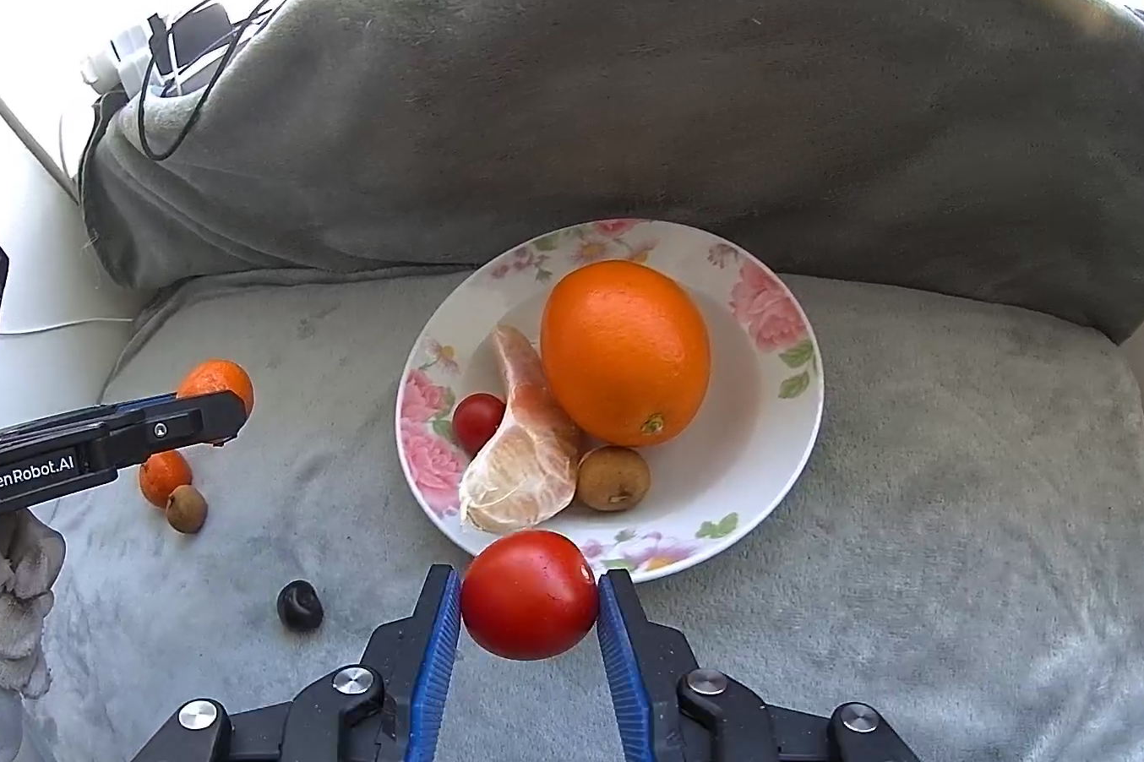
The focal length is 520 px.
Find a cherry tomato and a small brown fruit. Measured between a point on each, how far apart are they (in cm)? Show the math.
Cherry tomato: pixel (477, 419), depth: about 21.0 cm
Small brown fruit: pixel (612, 476), depth: about 18.6 cm
Gap across the image: about 5.5 cm
Depth gap = 21.0 - 18.6 = 2.4 cm
Total distance = sqrt(gap across the image^2 + depth gap^2) = sqrt(5.5^2 + 2.4^2) = 6.0 cm
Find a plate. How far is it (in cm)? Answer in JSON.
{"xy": [790, 423], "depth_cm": 17.3}
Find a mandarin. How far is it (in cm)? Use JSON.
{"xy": [216, 383], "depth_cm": 18.7}
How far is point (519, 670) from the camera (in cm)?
18.7
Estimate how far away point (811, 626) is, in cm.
16.0
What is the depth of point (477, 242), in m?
0.280
